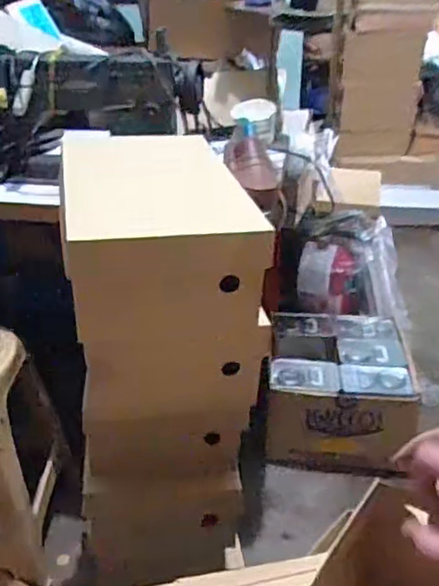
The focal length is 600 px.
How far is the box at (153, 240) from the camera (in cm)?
73.7
